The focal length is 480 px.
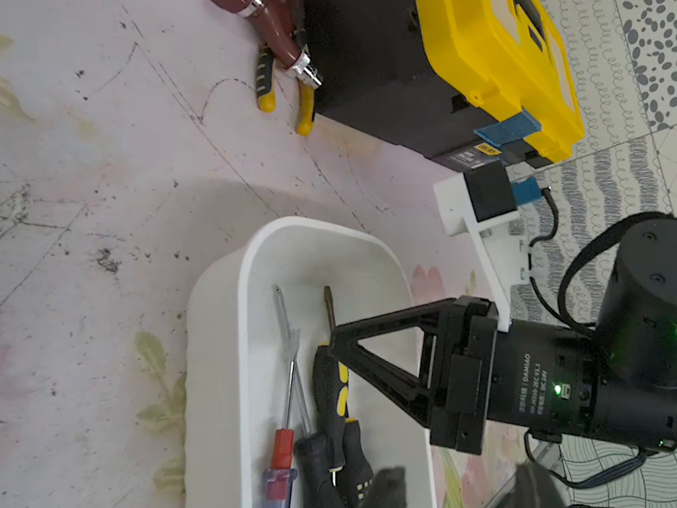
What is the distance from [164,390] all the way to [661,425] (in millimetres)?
274

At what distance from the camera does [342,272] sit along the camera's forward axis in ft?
1.303

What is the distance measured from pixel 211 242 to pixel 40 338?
0.105 metres

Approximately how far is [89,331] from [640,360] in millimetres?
275

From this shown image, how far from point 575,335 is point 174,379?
9.15 inches

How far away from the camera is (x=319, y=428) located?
363 mm

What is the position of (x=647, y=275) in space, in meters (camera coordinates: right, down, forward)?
(0.136, 0.010, 0.187)

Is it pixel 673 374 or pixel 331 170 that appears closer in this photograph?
pixel 673 374

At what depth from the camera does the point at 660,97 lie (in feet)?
2.087

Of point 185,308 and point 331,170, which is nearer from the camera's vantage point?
point 185,308

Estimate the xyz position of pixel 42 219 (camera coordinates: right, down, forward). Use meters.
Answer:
(-0.140, -0.017, 0.280)

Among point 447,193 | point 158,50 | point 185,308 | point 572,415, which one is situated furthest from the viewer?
point 158,50

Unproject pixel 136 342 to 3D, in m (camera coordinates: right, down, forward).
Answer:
(-0.104, 0.044, 0.300)

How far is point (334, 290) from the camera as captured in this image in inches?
16.23

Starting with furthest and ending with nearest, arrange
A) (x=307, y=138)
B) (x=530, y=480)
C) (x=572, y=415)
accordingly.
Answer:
1. (x=307, y=138)
2. (x=572, y=415)
3. (x=530, y=480)

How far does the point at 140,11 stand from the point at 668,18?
71.8 cm

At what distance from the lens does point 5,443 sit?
0.252 meters

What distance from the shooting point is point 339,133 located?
479 millimetres

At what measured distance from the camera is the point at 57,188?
28.8 centimetres

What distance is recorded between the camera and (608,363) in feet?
0.734

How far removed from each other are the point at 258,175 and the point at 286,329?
11.2 cm

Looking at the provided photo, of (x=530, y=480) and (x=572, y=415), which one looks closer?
(x=530, y=480)

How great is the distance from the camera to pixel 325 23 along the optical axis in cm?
44.2
